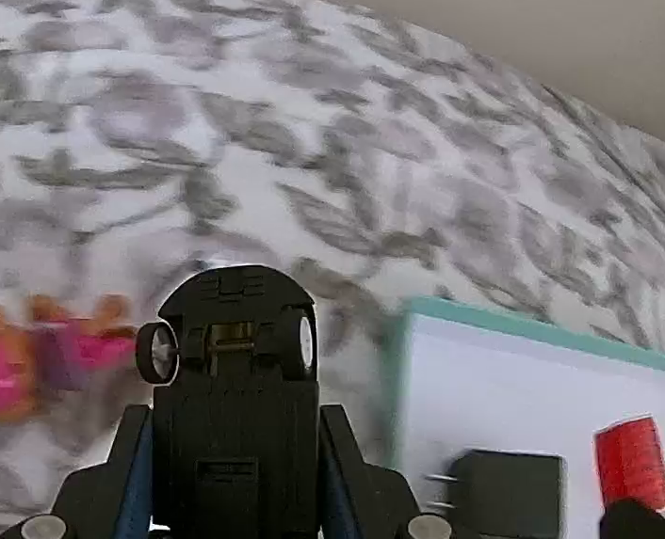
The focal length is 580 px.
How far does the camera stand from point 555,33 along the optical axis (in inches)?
19.09

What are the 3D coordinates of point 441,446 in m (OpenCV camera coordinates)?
(0.053, 0.083, 0.262)

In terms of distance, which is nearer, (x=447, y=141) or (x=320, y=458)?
(x=320, y=458)

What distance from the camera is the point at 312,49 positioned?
0.39 meters

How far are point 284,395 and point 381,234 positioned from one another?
0.742ft

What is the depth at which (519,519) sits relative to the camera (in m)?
0.23

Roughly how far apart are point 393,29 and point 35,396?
380 millimetres

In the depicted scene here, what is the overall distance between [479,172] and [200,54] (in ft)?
0.66

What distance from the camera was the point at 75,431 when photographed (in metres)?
0.21

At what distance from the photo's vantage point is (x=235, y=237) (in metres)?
0.29

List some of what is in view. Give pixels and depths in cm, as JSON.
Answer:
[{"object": "pink doll", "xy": [6, 368], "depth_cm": 18.4}, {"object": "black toy car", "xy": [234, 438], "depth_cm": 9.7}, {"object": "black adapter", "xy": [510, 495], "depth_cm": 23.1}, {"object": "red bottle", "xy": [632, 457], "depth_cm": 16.0}]

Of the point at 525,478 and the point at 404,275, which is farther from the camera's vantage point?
the point at 404,275

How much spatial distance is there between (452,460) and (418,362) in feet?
0.17

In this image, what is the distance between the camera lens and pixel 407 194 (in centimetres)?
33.6

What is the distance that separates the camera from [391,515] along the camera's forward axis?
0.08 metres

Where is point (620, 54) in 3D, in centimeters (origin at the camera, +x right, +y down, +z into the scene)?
(29.1, -20.7, 49.2)

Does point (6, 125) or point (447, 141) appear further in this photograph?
point (447, 141)

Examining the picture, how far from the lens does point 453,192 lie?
1.127ft
